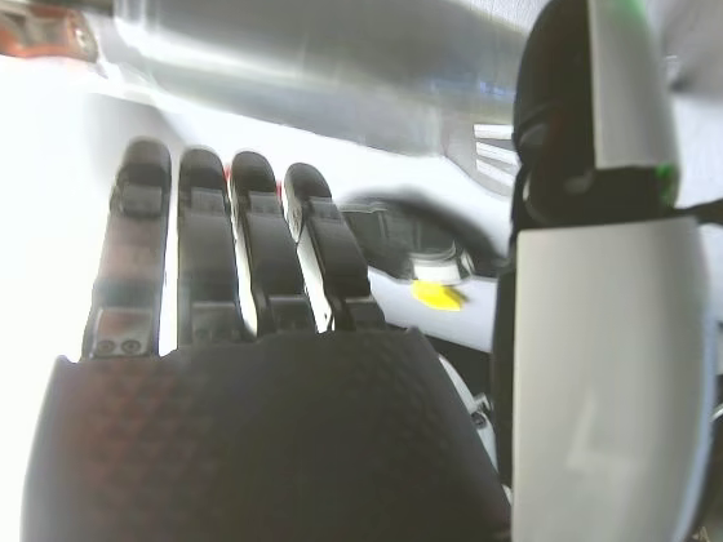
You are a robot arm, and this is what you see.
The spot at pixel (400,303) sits 26 inches from the camera.
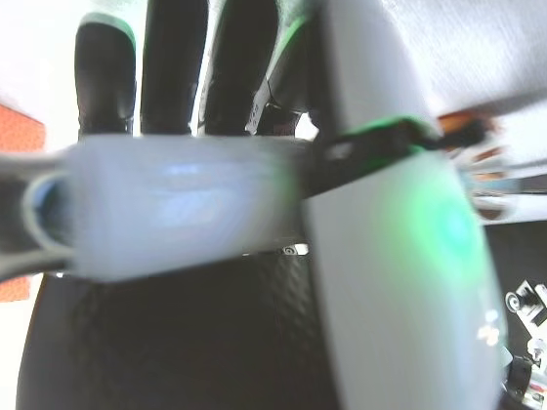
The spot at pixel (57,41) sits 4 inches from the camera.
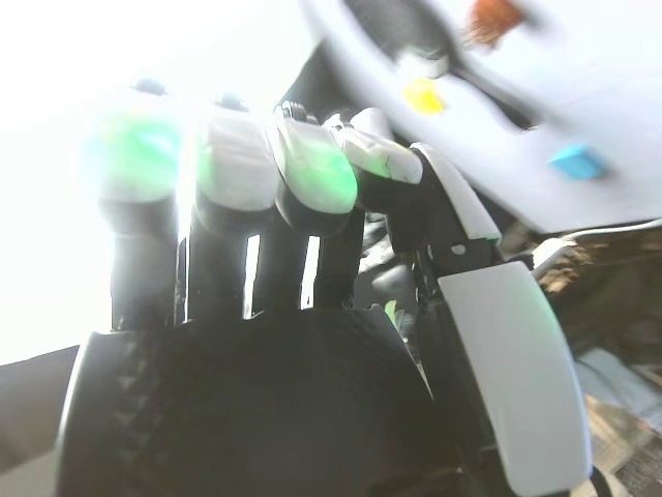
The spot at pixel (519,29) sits 13 inches from the camera.
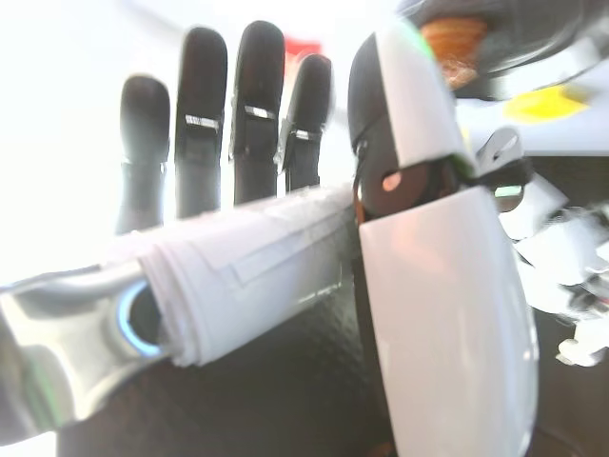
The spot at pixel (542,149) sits 19 inches from the camera.
